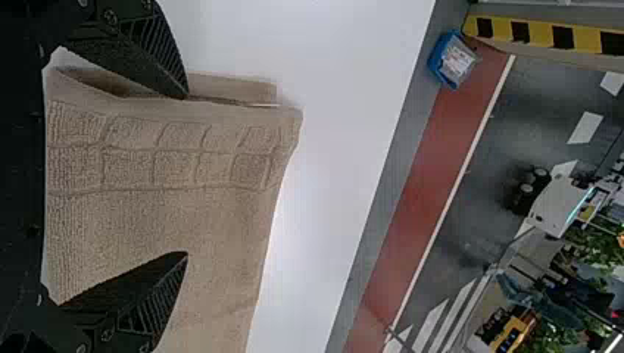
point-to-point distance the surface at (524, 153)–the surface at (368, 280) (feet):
9
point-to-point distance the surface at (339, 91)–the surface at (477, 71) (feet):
7
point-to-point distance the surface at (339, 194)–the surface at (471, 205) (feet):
11
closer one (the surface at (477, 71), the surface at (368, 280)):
surface at (477, 71)
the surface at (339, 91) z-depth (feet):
1
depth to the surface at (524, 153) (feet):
12
